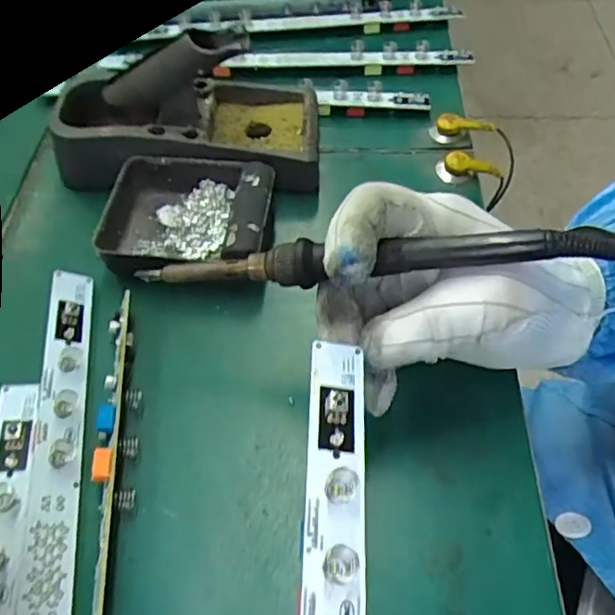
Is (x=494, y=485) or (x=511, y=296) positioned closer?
(x=511, y=296)

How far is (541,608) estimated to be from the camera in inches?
9.48

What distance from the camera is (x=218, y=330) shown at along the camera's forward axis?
32.6 cm

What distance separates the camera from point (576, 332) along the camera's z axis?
0.256 metres

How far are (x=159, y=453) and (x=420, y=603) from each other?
0.442 feet

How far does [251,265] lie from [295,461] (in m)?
0.096

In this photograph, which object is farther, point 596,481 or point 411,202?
point 596,481

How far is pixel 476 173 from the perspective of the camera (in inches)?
15.26

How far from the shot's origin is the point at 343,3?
50.9 centimetres

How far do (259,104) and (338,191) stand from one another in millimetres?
82

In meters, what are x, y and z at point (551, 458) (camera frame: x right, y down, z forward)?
(0.169, 0.104, 0.407)

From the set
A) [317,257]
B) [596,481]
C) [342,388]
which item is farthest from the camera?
[596,481]

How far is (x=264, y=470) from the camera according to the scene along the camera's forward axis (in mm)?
278

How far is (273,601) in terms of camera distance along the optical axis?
0.246 metres

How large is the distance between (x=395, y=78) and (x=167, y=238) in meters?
0.220

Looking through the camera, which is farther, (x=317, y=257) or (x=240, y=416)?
(x=240, y=416)

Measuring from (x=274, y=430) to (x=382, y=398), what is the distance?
0.063 metres

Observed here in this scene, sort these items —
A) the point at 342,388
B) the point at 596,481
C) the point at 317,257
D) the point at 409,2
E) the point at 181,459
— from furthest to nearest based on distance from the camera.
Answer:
the point at 409,2 → the point at 596,481 → the point at 181,459 → the point at 317,257 → the point at 342,388

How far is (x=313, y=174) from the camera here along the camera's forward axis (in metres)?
0.377

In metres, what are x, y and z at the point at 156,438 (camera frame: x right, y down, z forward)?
(-0.074, 0.064, 0.286)

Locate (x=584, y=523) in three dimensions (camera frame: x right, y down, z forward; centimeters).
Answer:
(16.6, 12.9, 35.1)

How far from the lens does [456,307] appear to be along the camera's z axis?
235mm

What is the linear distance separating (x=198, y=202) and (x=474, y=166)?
180 mm
